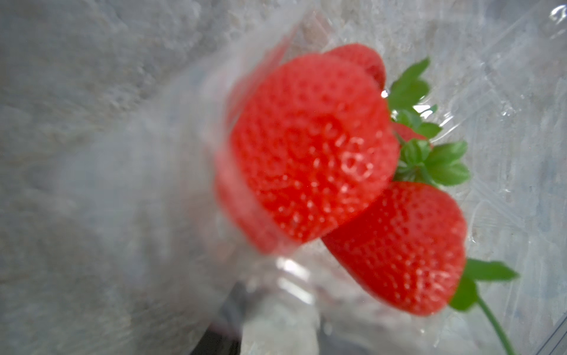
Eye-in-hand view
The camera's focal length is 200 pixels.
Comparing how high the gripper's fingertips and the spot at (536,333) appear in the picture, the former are higher.
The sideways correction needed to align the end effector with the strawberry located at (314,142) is 1.0 centimetres to the right.
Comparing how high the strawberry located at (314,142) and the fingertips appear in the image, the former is higher.
